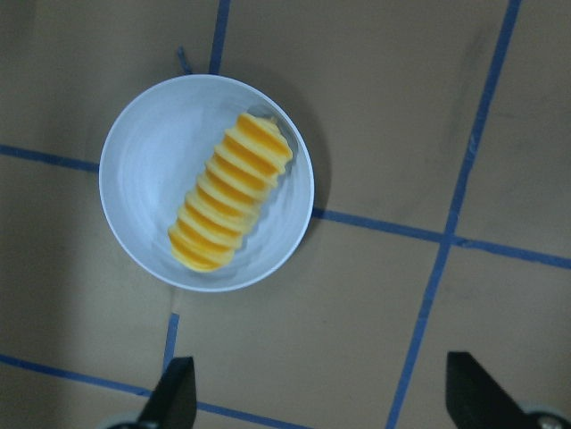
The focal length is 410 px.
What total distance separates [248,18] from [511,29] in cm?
22.6

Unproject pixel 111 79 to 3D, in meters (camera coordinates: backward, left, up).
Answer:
(-0.392, 0.166, 0.128)

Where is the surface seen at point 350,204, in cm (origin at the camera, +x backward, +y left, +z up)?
(-39.3, -5.9, 1.0)

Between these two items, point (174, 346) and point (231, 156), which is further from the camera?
point (174, 346)

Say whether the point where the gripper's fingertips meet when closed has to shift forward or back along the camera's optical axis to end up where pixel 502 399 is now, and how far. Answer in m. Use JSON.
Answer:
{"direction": "back", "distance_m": 0.048}

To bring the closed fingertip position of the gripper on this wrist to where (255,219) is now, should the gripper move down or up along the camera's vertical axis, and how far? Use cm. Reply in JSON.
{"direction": "up", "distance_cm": 5.3}

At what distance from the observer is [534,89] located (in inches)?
14.03

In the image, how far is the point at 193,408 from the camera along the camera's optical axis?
143 mm

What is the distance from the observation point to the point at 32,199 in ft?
1.389

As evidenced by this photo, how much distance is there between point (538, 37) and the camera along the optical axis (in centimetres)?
34.8

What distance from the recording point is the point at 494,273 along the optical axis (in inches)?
15.41

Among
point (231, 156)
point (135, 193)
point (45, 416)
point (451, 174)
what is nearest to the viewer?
point (231, 156)

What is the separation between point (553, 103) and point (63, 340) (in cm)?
53.7

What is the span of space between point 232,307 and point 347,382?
0.466ft

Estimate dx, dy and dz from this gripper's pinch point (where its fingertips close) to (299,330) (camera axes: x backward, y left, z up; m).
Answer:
(-0.263, 0.000, -0.060)

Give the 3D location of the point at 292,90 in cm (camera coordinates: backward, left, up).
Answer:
(-37.8, -0.4, 11.3)

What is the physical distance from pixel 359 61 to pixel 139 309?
0.329 metres

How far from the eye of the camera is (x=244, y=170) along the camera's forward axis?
0.355 meters

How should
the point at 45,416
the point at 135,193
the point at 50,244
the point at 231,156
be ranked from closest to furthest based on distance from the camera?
the point at 231,156 → the point at 135,193 → the point at 50,244 → the point at 45,416

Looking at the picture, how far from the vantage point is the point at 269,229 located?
403mm

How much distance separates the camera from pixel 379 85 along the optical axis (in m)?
0.368

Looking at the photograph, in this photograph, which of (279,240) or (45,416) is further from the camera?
(45,416)

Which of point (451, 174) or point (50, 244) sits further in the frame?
point (50, 244)

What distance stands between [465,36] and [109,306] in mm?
430

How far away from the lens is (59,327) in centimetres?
44.9

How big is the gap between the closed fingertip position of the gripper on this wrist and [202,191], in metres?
0.236

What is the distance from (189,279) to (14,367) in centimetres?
24.6
